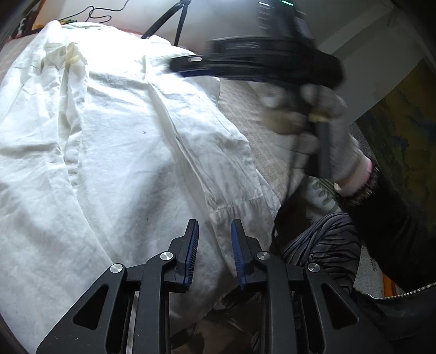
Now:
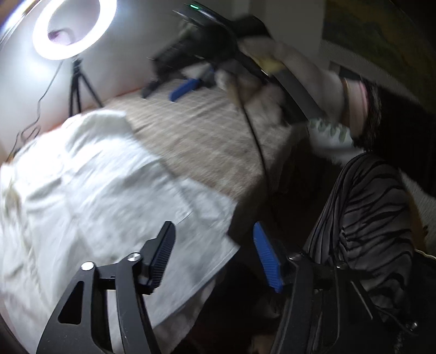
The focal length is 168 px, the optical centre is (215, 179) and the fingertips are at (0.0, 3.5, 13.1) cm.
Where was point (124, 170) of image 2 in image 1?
[225, 132]
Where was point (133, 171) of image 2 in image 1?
[233, 138]
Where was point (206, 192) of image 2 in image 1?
[267, 186]
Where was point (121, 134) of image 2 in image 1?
[208, 93]
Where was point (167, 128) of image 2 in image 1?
[237, 116]
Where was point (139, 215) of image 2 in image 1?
[236, 177]
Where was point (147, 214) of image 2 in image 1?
[239, 179]
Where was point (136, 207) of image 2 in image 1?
[234, 169]
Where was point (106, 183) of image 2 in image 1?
[210, 131]
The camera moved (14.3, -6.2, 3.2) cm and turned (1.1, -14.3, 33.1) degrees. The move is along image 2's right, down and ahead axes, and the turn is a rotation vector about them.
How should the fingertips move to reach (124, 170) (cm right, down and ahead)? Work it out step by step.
Same point in image 1: (225, 132)
Lens distortion: too large to triangulate
Depth by eye ≈ 19.0 cm
Right of the camera ≈ -11.4 cm
Down from the camera ≈ -1.1 cm
From the fingertips = (right, down, depth) - fingertips = (-11.4, -1.1, 19.0) - (0.0, 3.5, 13.1) = (-11.4, -4.6, 5.9) cm
If I closed now, would that point be between the fingertips? no
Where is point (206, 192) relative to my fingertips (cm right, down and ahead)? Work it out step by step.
Same point in image 1: (267, 186)
Lens distortion: small
Corrected for the turn = (267, 186) rotated by (-1.1, 14.3, -33.1) degrees = (311, 144)
Parallax in x = 311 - 206 = 105 px
Pixels from centre = 311 - 215 = 96 px
Depth = (focal length * move right - pixels from centre * move ahead) / parallax = (168 * 14.3 - 96 * 3.2) / 105 = (2402.4 - 307.2) / 105 = 2095.2 / 105 = 20.0 cm
Right of the camera = (x - centre x) * depth / focal length = (206 - 215) * 20.0 / 168 = -1.1 cm
Down from the camera = (y - centre y) * depth / focal length = (192 - 179) * 20.0 / 168 = 1.5 cm
From the fingertips = (right, down, depth) - fingertips = (-1.1, 1.5, 20.0) - (0.0, 3.5, 13.1) = (-1.1, -2.0, 6.9) cm
If I closed now, would that point be between the fingertips? no
